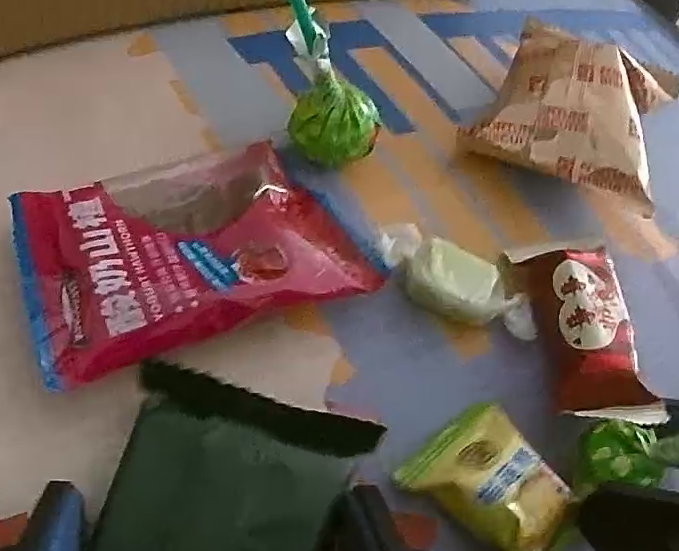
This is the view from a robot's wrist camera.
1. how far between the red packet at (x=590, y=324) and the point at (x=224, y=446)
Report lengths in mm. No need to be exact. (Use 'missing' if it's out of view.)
95
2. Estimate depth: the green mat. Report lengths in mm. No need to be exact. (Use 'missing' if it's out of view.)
missing
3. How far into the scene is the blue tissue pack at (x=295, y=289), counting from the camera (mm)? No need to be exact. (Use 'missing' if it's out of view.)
missing
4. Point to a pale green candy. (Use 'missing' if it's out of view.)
(x=450, y=279)
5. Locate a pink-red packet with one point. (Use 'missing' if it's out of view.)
(x=180, y=264)
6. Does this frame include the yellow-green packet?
Yes.
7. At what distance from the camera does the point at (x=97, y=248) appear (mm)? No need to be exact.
127
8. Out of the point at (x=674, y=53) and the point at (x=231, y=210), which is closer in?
point at (x=231, y=210)
